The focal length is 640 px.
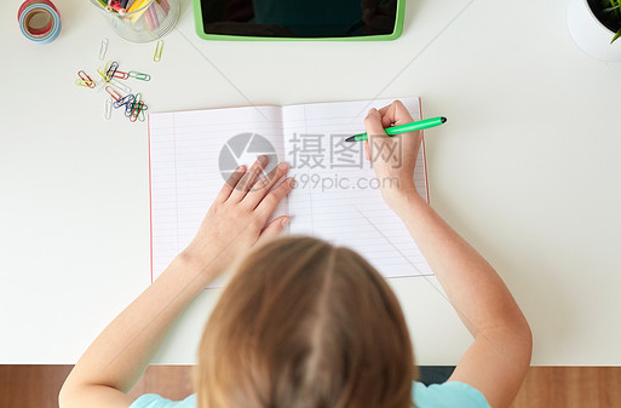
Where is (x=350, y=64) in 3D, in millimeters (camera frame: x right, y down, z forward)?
(53, -187, 852)

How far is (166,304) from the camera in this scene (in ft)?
2.64

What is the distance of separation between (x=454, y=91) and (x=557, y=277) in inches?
10.7

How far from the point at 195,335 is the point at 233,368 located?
35 centimetres

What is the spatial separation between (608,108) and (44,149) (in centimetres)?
75

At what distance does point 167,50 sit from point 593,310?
0.65 metres

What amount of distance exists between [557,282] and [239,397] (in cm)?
50

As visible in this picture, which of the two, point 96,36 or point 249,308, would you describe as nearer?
point 249,308

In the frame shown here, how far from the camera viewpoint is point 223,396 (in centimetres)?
49

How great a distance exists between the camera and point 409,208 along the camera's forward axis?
0.80 m

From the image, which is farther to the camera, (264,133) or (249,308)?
(264,133)

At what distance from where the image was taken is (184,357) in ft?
2.70

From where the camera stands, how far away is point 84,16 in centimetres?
86

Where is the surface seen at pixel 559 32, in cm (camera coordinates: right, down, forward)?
(33, -23, 85)

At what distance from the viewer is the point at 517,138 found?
2.75 feet

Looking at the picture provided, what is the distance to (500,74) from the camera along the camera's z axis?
2.78ft

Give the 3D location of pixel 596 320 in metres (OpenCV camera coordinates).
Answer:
(0.36, 0.14, 0.82)

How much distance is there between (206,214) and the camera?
2.74 ft

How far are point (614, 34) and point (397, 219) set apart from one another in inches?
13.8

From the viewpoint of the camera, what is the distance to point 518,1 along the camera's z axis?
2.81 feet
